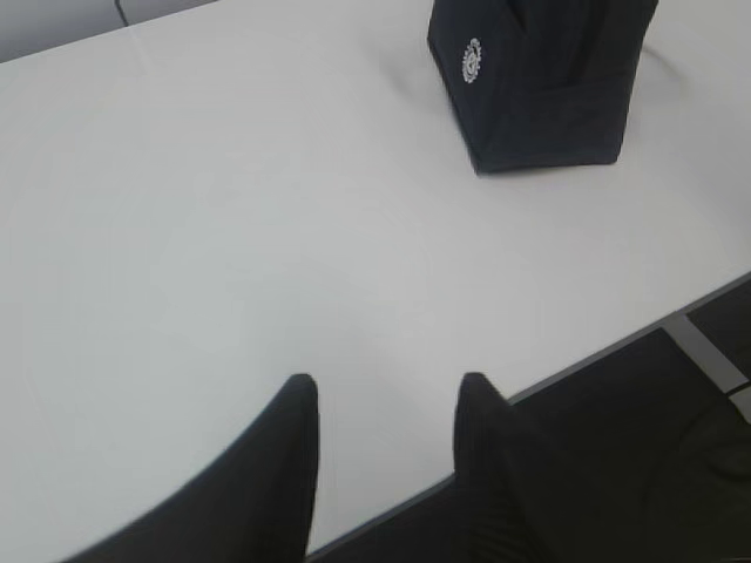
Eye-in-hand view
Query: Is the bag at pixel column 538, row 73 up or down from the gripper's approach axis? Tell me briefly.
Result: The gripper should go up.
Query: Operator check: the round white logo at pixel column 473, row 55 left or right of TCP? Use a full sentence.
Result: It's right for the round white logo at pixel column 473, row 55.
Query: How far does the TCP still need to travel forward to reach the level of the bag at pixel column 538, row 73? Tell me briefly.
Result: Close to 34.6 cm.
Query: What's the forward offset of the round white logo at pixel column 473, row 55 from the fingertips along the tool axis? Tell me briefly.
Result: 39.2 cm from the fingertips.
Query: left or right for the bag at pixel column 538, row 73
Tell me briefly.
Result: Right, judging by the image.
